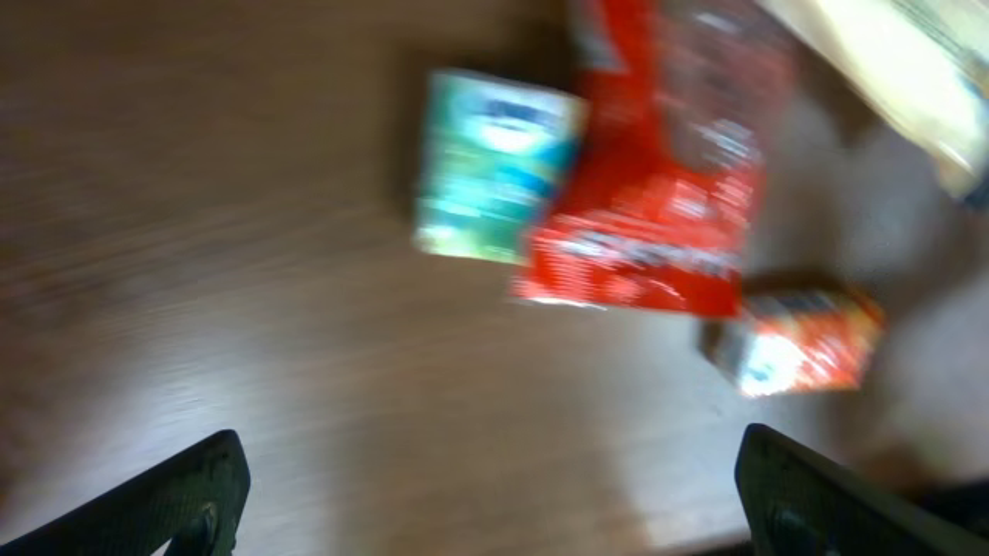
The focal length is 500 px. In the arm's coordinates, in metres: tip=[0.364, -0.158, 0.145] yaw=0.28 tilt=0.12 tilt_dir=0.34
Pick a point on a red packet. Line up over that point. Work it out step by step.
Red packet: pixel (637, 240)
Where the gripper would land: (457, 227)
Error right in the picture: about 0.073 m
Error up in the picture: about -0.002 m
Picture right, in the arm's axes = (cos(yaw), sin(yaw)) = (cos(0.28), sin(0.28)) = (0.961, 0.276)
Picture up, in the arm's axes = (-sin(yaw), cos(yaw)) = (-0.276, 0.961)
Move = error right * picture right + error up * picture up = 0.073 * (0.961, 0.276) + (-0.002) * (-0.276, 0.961) = (0.071, 0.018) m
New position = tip + move = (0.364, -0.158) + (0.071, 0.018) = (0.435, -0.140) m
Distance to move = sqrt(0.071^2 + 0.018^2) = 0.073 m
Lined up already (within 0.02 m)? 0.073 >= 0.02, so no
